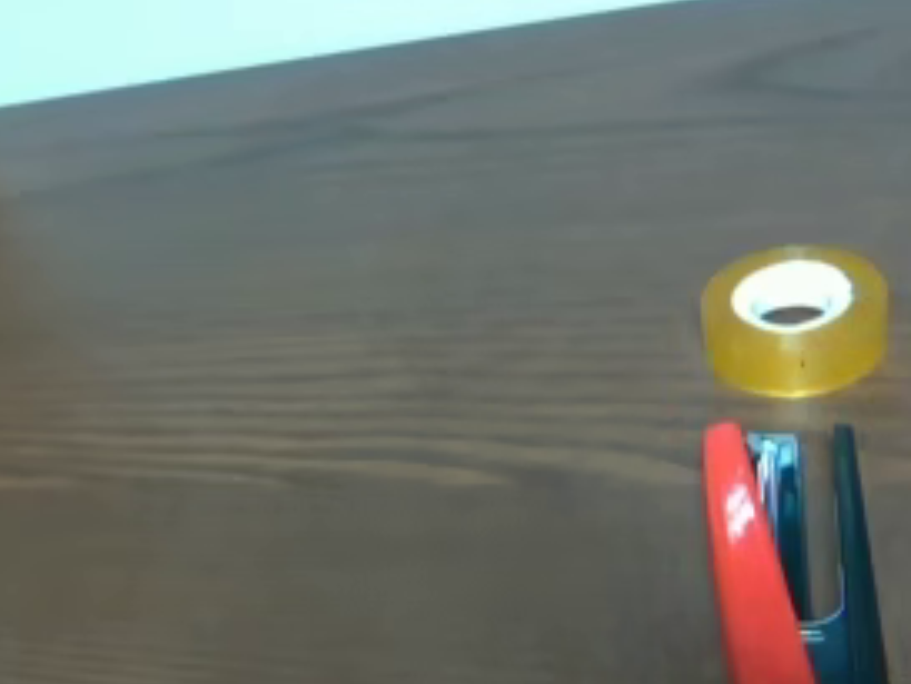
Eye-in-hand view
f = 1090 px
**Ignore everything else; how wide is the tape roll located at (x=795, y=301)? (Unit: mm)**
about 53 mm

